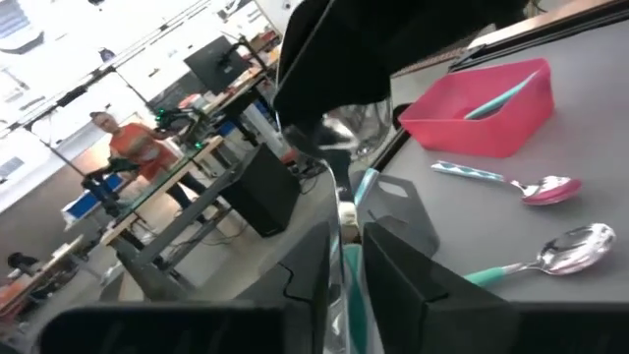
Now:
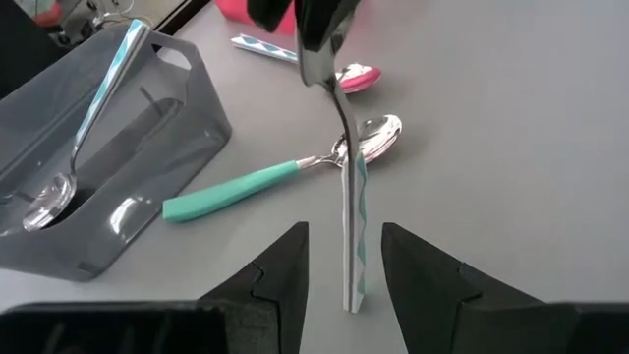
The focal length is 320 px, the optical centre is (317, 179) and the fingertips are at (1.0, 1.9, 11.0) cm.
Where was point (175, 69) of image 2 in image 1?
[393, 196]
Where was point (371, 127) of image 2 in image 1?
[576, 237]
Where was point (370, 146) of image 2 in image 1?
[577, 255]
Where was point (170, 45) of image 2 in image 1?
[390, 181]
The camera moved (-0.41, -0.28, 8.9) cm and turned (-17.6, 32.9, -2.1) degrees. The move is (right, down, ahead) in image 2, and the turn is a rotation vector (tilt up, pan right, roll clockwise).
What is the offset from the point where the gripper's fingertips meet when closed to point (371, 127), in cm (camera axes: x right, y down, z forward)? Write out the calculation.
Match in image 1: (576, 237)
Lens distortion: small, but the point shifts too little to triangulate reliably
Depth by eye: about 24.1 cm
Right of the camera = (x - centre x) * depth / focal length = (371 - 317) * 24.1 / 320 = 4.1 cm
Down from the camera = (y - centre y) * depth / focal length = (127 - 179) * 24.1 / 320 = -3.9 cm
Offset = (right, down, depth) - fingertips = (4.1, -3.9, 24.1) - (1.0, 1.9, 11.0) = (3.1, -5.8, 13.1) cm
Is that point where the fingertips would close? no
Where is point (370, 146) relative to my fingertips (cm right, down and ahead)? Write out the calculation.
Match in image 1: (577, 255)
Lens distortion: small, but the point shifts too little to triangulate reliably
Depth by eye: about 23.5 cm
Right of the camera = (x - centre x) * depth / focal length = (370 - 317) * 23.5 / 320 = 3.9 cm
Down from the camera = (y - centre y) * depth / focal length = (146 - 179) * 23.5 / 320 = -2.4 cm
Offset = (right, down, depth) - fingertips = (3.9, -2.4, 23.5) - (1.0, 1.9, 11.0) = (2.9, -4.3, 12.5) cm
Is that point where the fingertips would close? no
